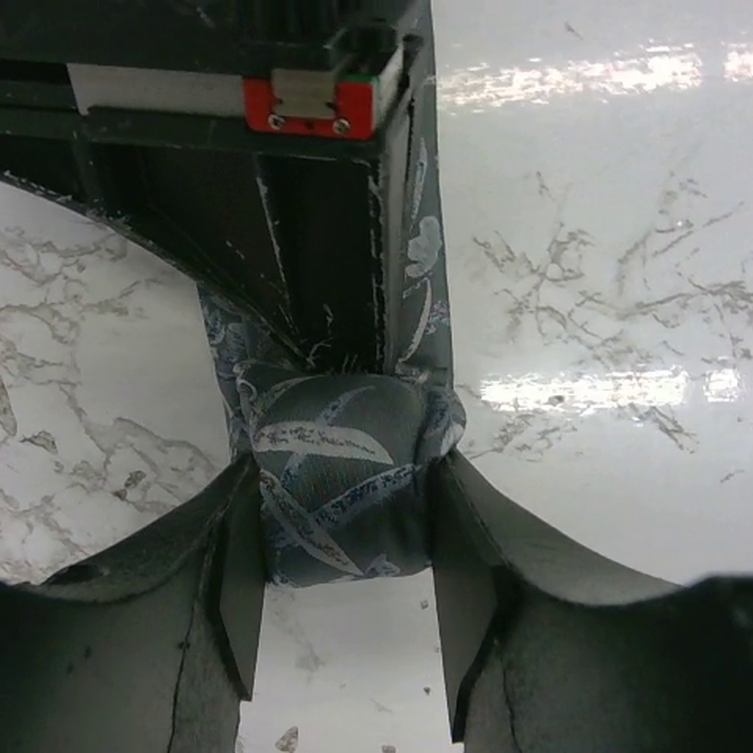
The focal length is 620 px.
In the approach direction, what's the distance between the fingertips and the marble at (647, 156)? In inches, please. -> 2.6 inches
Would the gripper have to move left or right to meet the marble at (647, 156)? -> right
